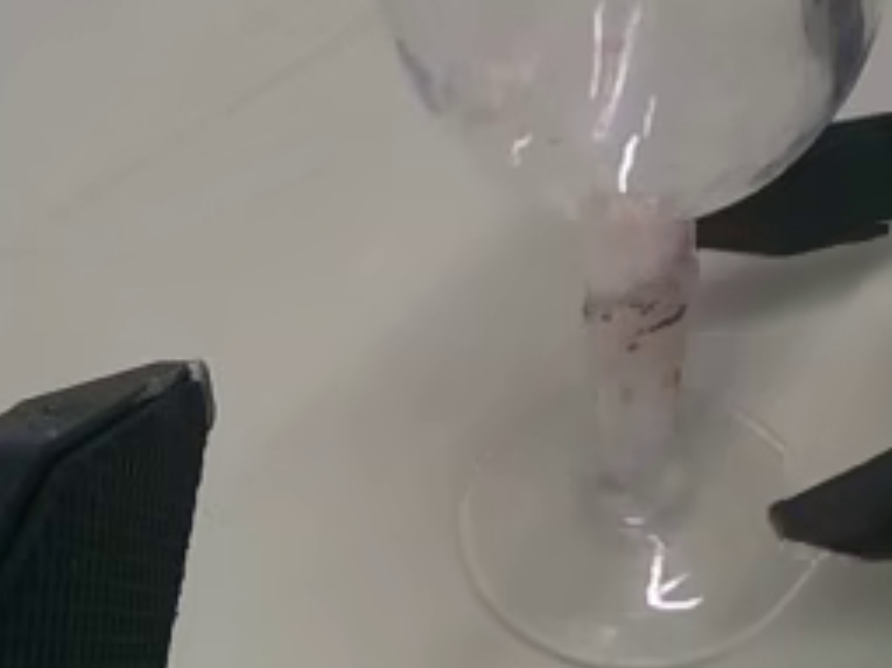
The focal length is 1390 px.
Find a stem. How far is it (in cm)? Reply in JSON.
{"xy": [641, 264], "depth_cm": 20.9}
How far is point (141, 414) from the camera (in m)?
0.089
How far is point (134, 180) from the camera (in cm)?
34.5
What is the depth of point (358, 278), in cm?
31.2
